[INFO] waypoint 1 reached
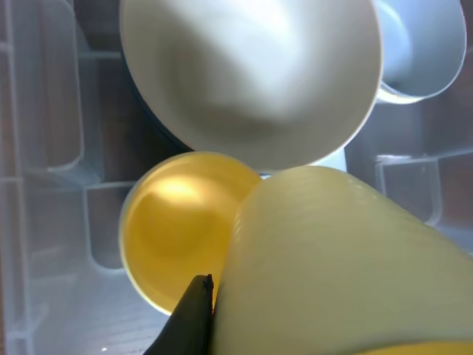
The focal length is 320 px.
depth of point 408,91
311 millimetres
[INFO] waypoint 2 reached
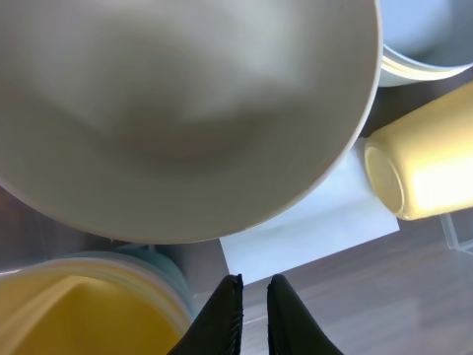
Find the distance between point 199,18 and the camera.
191 millimetres
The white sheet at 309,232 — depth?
220 millimetres
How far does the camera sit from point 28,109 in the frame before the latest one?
131 millimetres
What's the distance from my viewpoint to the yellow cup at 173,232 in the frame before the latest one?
212 millimetres
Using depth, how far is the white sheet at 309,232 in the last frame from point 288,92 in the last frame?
99 millimetres
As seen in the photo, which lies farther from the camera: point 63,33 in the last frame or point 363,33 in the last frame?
Point 63,33 in the last frame
